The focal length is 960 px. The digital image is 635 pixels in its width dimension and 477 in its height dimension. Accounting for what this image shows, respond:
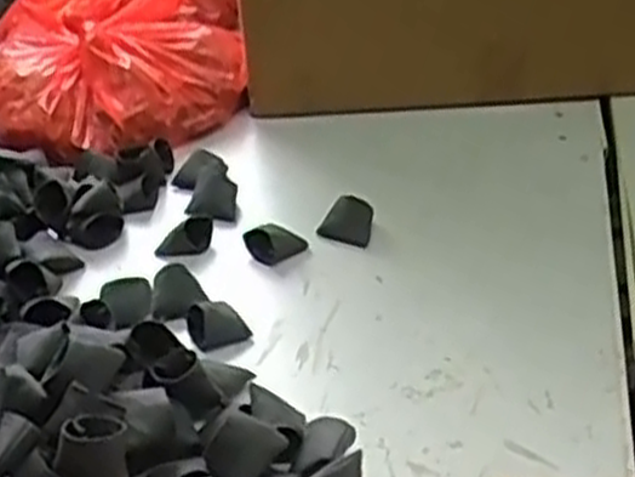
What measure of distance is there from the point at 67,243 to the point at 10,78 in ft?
0.76

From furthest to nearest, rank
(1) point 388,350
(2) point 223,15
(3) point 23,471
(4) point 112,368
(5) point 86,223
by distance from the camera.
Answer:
(2) point 223,15 → (5) point 86,223 → (1) point 388,350 → (4) point 112,368 → (3) point 23,471

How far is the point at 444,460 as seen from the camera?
0.57 metres

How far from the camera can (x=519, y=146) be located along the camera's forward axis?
879 mm

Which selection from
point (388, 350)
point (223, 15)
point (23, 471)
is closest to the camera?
point (23, 471)

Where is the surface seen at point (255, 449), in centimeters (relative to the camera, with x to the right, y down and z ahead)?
(-3.5, 11.8, 54.1)

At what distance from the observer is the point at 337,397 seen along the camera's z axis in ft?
2.02

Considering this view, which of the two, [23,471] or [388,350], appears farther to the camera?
[388,350]

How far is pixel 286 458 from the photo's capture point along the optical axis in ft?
1.89

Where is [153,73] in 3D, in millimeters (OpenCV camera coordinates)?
(-157, -157, 923)

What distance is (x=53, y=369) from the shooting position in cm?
55.6

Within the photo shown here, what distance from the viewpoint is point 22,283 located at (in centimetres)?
70.8

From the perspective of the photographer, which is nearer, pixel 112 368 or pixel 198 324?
pixel 112 368

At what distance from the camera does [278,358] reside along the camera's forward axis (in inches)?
25.97

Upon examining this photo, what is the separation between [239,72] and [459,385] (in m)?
0.45

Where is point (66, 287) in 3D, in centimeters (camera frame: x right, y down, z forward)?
(-19.3, 3.7, 74.8)

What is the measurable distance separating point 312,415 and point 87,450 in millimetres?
150

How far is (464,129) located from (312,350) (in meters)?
0.33

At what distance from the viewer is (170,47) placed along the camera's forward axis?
3.101ft

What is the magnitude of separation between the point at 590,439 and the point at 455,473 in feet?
0.29

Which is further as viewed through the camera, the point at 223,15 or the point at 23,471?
the point at 223,15

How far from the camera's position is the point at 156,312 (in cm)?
68.2

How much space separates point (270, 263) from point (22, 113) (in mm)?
303
